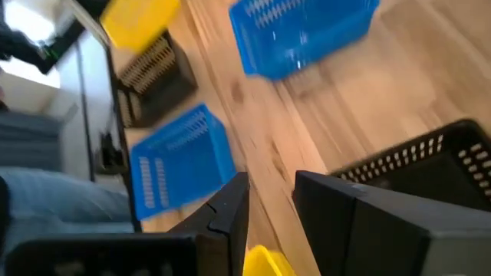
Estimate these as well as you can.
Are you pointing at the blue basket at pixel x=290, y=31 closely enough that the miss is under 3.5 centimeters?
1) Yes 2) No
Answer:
2
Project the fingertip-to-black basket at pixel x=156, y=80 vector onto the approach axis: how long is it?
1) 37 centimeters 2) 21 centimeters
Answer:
1
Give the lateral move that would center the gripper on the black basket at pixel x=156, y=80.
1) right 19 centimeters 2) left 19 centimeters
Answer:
2
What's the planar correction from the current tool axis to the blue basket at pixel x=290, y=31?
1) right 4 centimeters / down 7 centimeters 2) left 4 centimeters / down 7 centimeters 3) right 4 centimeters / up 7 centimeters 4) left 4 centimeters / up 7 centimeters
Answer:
3
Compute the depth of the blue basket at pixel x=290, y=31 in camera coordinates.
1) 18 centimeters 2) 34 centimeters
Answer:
2
